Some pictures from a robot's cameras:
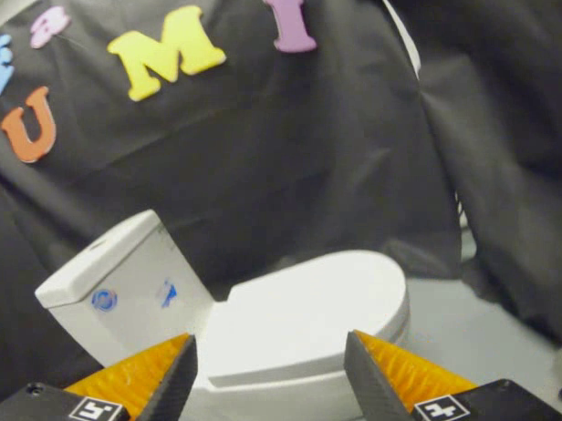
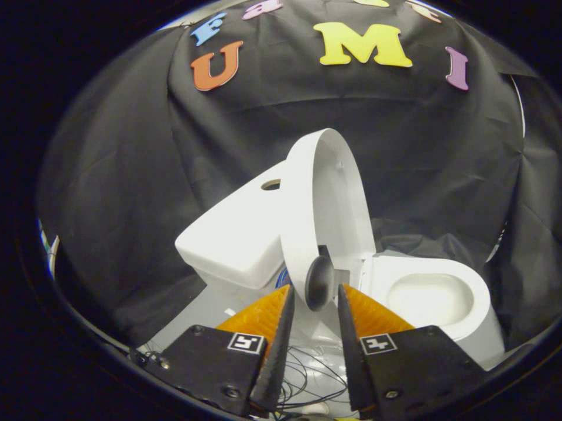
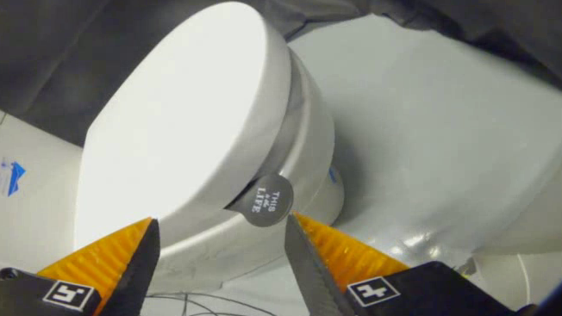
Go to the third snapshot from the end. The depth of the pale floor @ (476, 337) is 68.8 centimetres.
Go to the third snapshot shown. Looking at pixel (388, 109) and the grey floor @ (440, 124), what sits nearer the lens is the grey floor @ (440, 124).
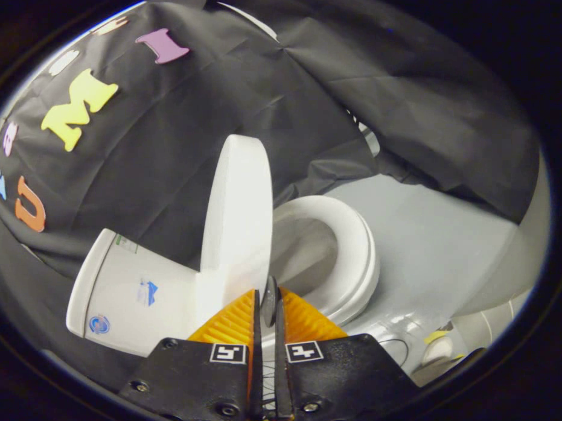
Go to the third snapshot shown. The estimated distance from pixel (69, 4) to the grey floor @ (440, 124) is 113.4 centimetres.
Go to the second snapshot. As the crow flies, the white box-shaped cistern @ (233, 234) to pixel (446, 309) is 57.6 centimetres.
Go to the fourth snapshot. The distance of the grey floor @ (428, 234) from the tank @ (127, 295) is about 92.3 centimetres.
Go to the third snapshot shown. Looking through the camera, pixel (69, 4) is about 55.5 centimetres away.
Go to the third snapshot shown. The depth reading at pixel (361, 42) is 77.8 centimetres.
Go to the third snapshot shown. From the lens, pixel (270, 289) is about 54.9 centimetres away.
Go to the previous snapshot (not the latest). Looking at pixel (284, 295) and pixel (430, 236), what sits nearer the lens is pixel (430, 236).
